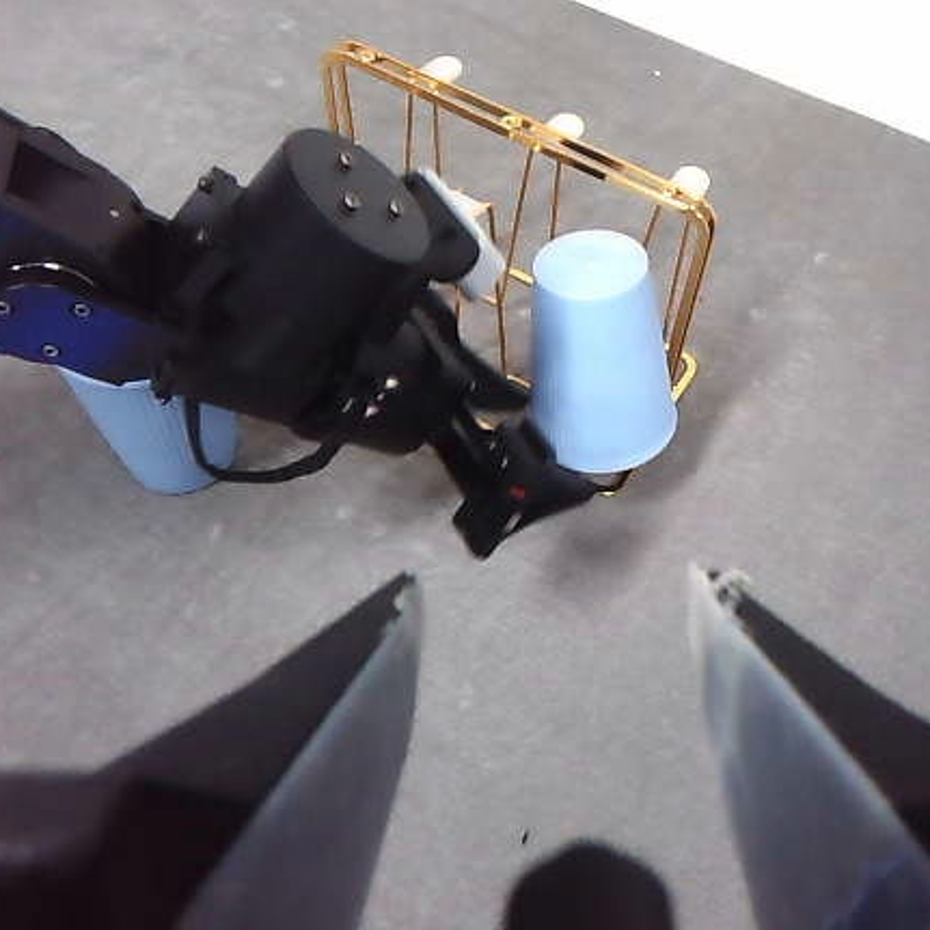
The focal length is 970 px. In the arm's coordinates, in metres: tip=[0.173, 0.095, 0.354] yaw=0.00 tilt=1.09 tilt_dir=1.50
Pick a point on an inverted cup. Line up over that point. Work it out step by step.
Inverted cup: pixel (600, 352)
Going straight down, the gripper lands: below the picture
Offset right in the picture ≈ 0.039 m
Offset up in the picture ≈ 0.244 m
Picture right, in the arm's axes = (cos(yaw), sin(yaw)) = (cos(0.00), sin(0.00)) = (1.000, 0.000)
Picture up, in the arm's axes = (-sin(yaw), cos(yaw)) = (0.000, 1.000)
Move = offset right · picture right + offset up · picture up = 0.039 · (1.000, 0.000) + 0.244 · (0.000, 1.000) = (0.039, 0.244) m
Target = tip + move = (0.173, 0.095) + (0.039, 0.244) = (0.212, 0.339) m
Length of the move = √(0.039² + 0.244²) = 0.247 m
Lined up already (within 0.02 m)? 0.247 ≥ 0.02, so no
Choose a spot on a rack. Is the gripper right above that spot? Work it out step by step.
Rack: pixel (518, 134)
Going straight down, the gripper lands: below the picture
Offset right in the picture ≈ -0.009 m
Offset up in the picture ≈ 0.331 m
Picture right, in the arm's axes = (cos(yaw), sin(yaw)) = (cos(0.00), sin(0.00)) = (1.000, 0.000)
Picture up, in the arm's axes = (-sin(yaw), cos(yaw)) = (0.000, 1.000)
Move = offset right · picture right + offset up · picture up = -0.009 · (1.000, 0.000) + 0.331 · (0.000, 1.000) = (-0.009, 0.331) m
Target = tip + move = (0.173, 0.095) + (-0.009, 0.331) = (0.164, 0.426) m
Length of the move = √((-0.009)² + 0.331²) = 0.331 m
Lined up (within 0.02 m)? 0.331 ≥ 0.02, so no
